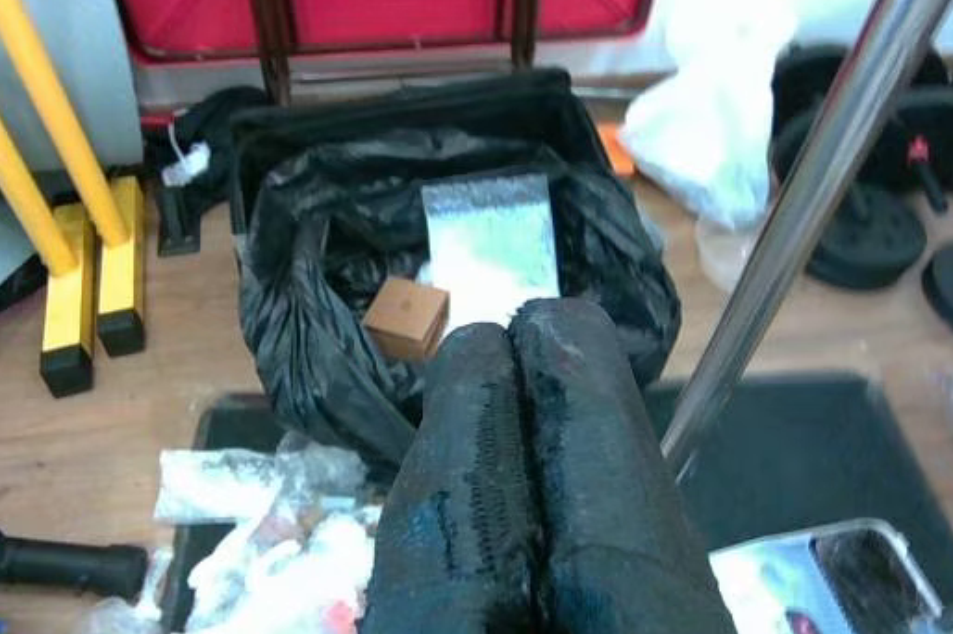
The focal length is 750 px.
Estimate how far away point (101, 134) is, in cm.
98.2
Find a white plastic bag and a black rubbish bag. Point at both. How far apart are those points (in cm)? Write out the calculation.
White plastic bag: pixel (696, 132), depth: about 116.7 cm
Black rubbish bag: pixel (329, 221), depth: about 86.9 cm
Offset in the image plane: about 52.8 cm
Depth offset = 116.7 - 86.9 = 29.8 cm
Distance = sqrt(offset in the image plane^2 + depth offset^2) = sqrt(52.8^2 + 29.8^2) = 60.6 cm
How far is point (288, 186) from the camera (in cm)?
90.1
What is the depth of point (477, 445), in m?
0.075
